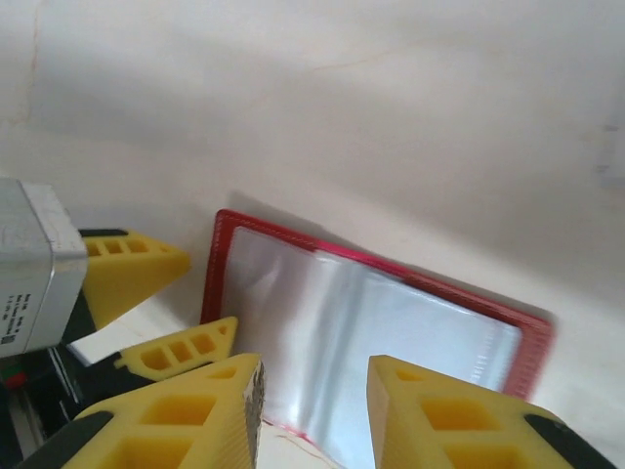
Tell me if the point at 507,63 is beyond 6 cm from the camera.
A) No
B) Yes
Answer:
B)
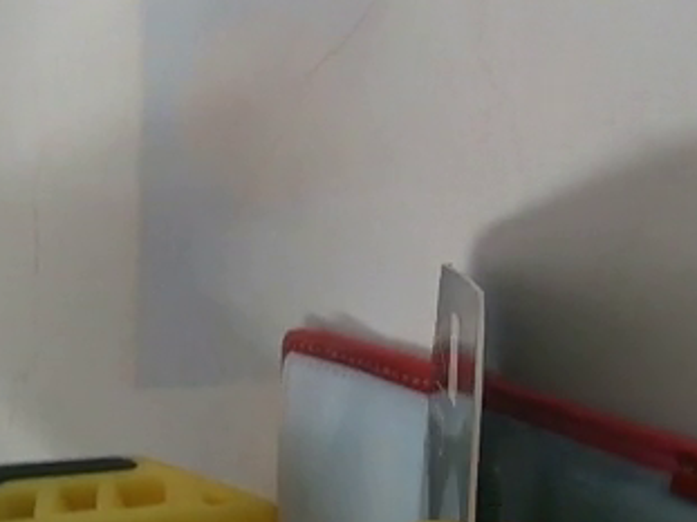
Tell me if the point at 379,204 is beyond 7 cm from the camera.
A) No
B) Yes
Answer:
B)
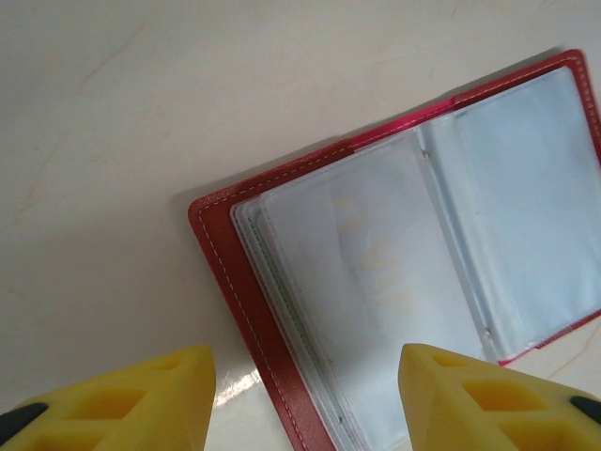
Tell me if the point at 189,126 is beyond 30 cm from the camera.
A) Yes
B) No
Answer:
B)
